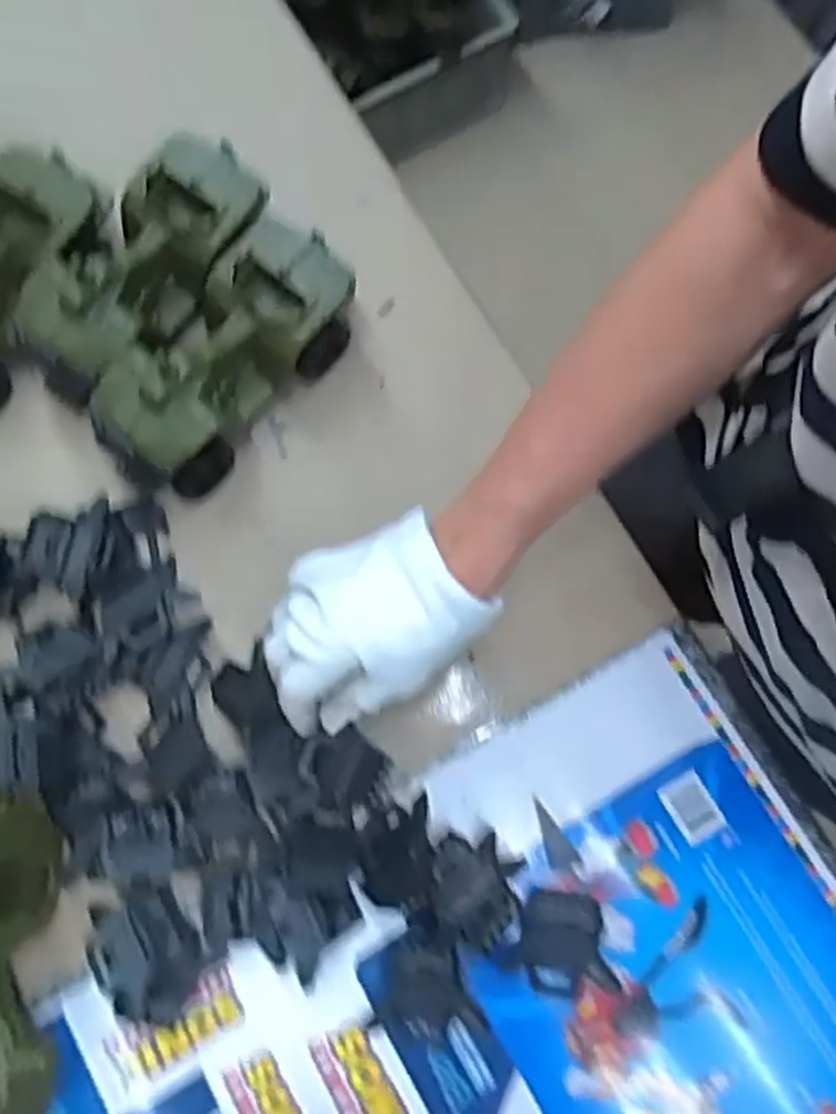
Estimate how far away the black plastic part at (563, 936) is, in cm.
49.6
